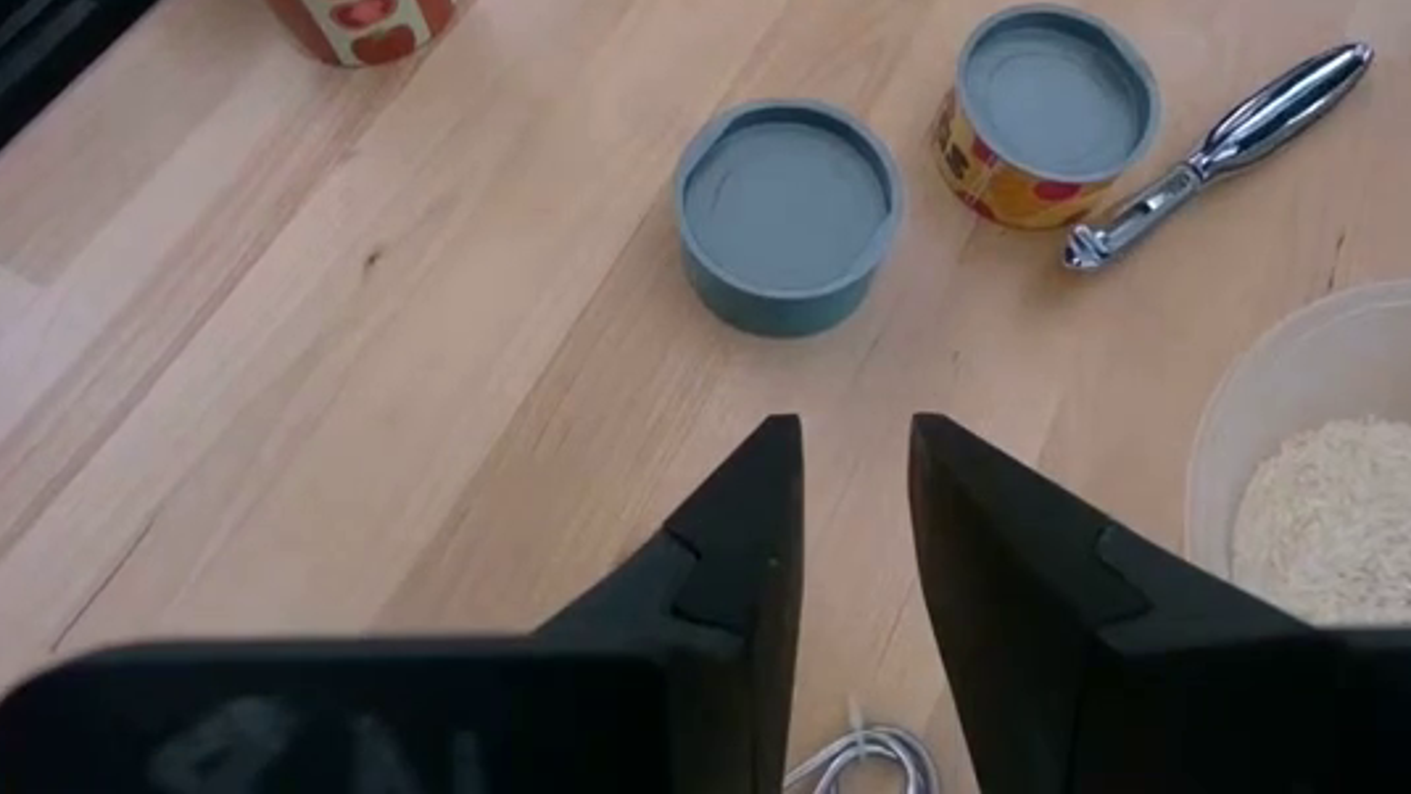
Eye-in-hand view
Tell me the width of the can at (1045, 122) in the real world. about 2.3 inches
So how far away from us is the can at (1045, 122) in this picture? about 10.2 inches
